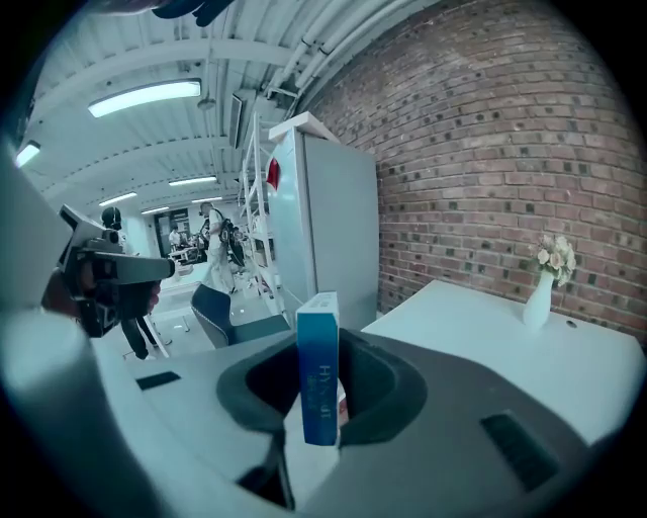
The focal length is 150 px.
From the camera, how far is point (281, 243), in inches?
35
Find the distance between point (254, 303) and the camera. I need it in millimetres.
2115
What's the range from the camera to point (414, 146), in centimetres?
65
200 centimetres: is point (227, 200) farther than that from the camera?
Yes.
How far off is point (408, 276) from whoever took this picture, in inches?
34
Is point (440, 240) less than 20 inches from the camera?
No.
